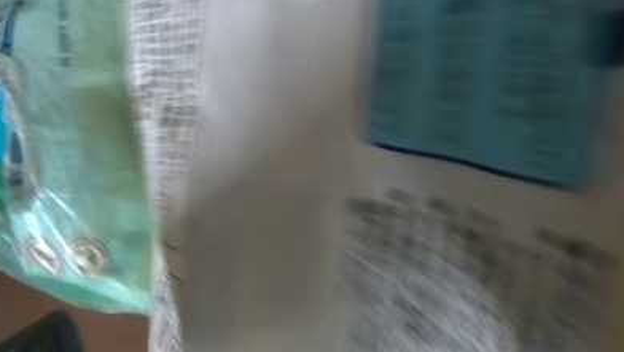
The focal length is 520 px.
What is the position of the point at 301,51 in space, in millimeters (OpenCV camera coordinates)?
(-2, -20, 81)

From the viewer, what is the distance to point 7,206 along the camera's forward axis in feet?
0.541

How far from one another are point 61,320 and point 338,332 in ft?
0.157

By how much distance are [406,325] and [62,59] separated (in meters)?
0.115

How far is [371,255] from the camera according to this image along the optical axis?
0.082 m

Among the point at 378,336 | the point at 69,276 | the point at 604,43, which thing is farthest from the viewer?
the point at 69,276

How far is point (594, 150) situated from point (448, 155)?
0.061 feet

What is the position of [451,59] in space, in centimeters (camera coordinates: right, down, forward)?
(1.9, -1.6, 7.0)

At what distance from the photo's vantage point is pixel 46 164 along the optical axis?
0.471 ft

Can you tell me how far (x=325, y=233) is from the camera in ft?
0.279

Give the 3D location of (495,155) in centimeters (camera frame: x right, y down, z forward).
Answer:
(2.5, -0.3, 7.1)

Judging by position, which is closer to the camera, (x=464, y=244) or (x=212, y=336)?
(x=464, y=244)

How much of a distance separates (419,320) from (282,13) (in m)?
0.053

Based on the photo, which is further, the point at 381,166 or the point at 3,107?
the point at 3,107

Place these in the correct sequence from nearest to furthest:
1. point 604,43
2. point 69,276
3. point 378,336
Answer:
point 604,43 < point 378,336 < point 69,276

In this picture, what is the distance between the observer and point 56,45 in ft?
0.456

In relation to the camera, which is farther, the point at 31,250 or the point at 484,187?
the point at 31,250

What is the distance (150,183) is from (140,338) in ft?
0.384

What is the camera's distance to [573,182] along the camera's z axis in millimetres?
67

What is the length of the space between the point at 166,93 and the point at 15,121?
74 mm

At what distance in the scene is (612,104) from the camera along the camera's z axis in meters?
0.063

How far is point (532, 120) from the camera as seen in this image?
0.220ft

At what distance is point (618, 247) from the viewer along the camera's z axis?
0.068m
